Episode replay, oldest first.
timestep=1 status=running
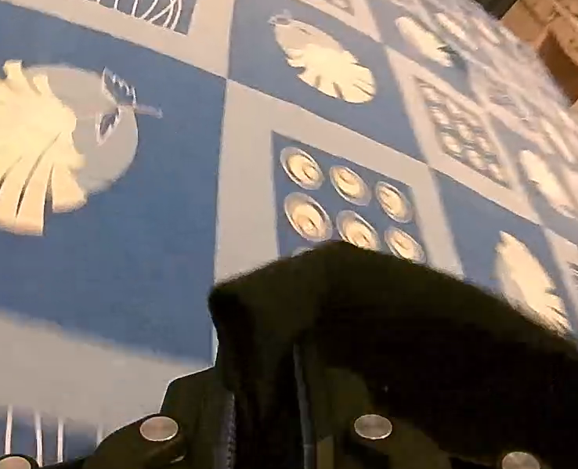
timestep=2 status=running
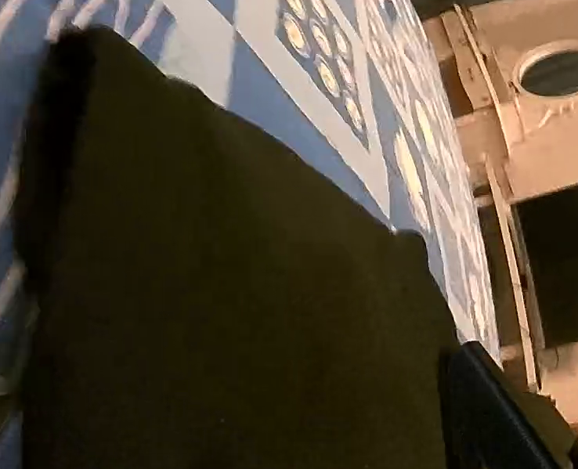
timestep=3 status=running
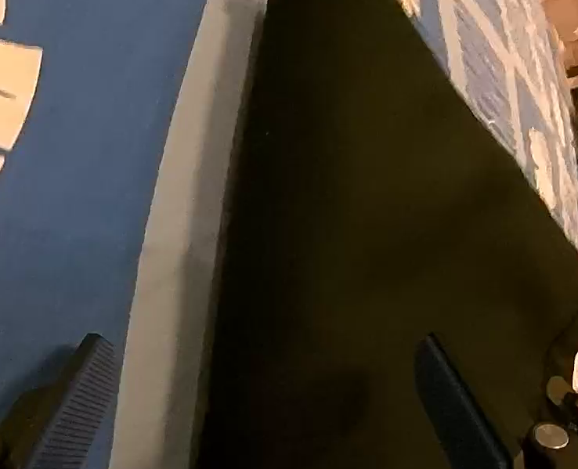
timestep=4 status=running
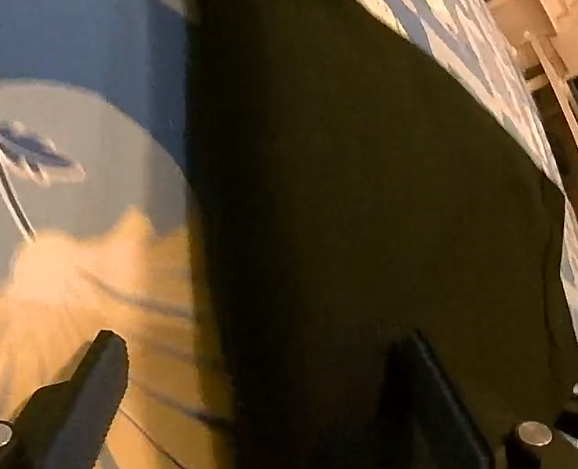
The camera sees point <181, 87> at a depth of 16.5 cm.
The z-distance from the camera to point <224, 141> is 13.9 cm.
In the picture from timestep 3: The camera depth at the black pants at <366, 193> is 16.3 cm.
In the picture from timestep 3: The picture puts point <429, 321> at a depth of 17.4 cm.
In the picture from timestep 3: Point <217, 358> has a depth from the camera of 14.6 cm.
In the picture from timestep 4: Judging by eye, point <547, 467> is 6.9 cm from the camera.
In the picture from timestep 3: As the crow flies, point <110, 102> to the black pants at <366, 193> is 8.8 cm.
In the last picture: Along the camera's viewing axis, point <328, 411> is 11.5 cm out.
